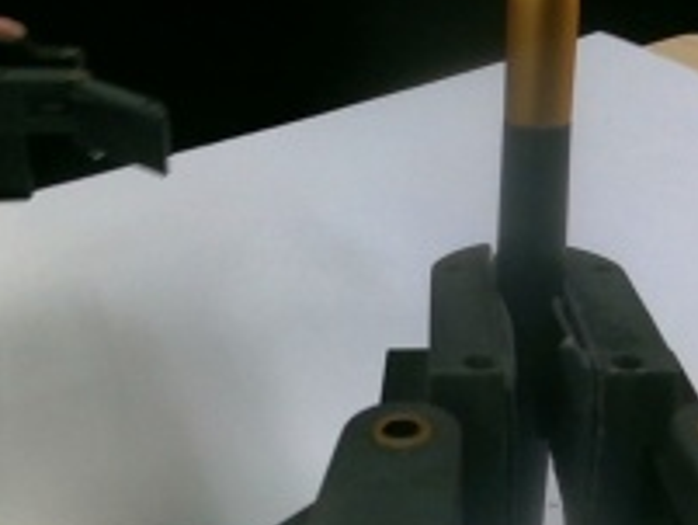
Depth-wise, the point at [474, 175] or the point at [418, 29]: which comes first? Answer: The nearer to the camera, of the point at [474, 175] and the point at [418, 29], is the point at [474, 175].
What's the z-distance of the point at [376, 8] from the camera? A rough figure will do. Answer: The depth of the point at [376, 8] is 82 centimetres.
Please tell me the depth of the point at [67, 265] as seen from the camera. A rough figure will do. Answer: The distance between the lens and the point at [67, 265] is 44 centimetres.
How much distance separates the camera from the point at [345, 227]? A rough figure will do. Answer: The distance between the lens and the point at [345, 227] is 42 centimetres.
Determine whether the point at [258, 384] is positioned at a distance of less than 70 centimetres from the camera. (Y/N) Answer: Y.
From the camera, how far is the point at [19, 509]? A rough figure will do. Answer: Looking through the camera, the point at [19, 509] is about 30 centimetres away.
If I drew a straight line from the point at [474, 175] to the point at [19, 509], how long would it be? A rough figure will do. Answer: As the crow flies, the point at [474, 175] to the point at [19, 509] is 28 centimetres.
